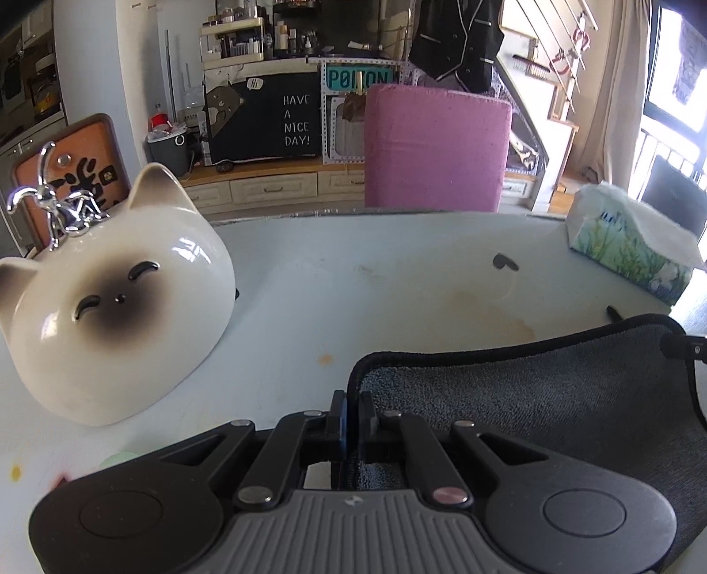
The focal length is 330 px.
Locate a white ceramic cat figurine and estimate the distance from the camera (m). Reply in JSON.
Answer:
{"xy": [115, 304], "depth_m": 0.133}

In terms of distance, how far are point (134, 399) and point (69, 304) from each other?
2.88 inches

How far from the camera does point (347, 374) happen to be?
0.672 ft

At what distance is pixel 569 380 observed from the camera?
7.38 inches

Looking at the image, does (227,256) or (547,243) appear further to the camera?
(547,243)

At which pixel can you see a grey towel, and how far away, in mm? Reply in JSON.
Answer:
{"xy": [552, 388], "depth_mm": 184}

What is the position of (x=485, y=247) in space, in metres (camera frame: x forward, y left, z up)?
(0.305, -0.133, 0.074)

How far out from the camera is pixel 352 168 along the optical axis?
64.72 inches

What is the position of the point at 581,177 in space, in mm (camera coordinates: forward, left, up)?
(2058, -1903, 1203)

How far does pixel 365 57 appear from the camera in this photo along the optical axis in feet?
4.18

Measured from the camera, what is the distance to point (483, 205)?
1604 mm

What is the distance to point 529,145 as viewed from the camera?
161.3cm

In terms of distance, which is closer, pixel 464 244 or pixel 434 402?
pixel 434 402

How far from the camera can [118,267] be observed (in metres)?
0.13

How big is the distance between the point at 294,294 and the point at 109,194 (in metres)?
0.16

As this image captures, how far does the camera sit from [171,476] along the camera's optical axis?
6.1 centimetres

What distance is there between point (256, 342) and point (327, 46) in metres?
1.95

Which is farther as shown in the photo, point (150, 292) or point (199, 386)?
point (199, 386)

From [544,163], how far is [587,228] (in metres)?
1.96
